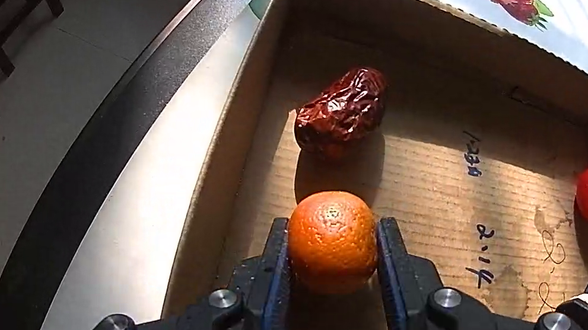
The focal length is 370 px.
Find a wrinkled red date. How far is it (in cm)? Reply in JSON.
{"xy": [341, 112], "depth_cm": 12.8}
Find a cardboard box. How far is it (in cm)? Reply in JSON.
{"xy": [457, 49], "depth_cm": 16.3}
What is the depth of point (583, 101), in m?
0.174
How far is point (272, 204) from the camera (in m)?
0.132
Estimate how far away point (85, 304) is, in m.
0.092
